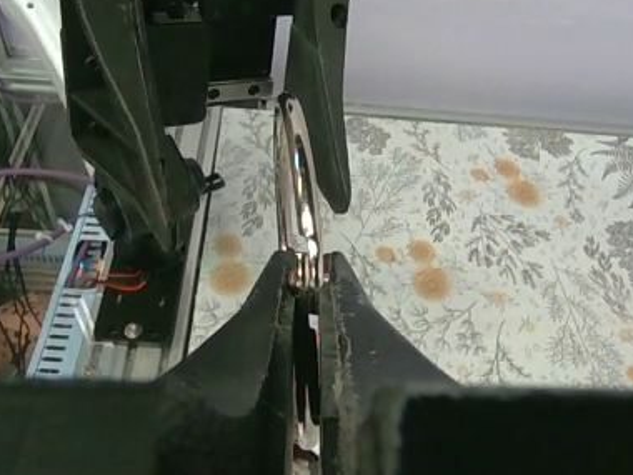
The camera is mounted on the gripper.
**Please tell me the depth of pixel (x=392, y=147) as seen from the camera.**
About 78.2 centimeters from the camera.

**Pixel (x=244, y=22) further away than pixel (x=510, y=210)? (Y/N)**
N

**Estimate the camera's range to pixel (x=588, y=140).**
About 82.3 centimeters from the camera.

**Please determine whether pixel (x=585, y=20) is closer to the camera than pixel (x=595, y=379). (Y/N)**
N

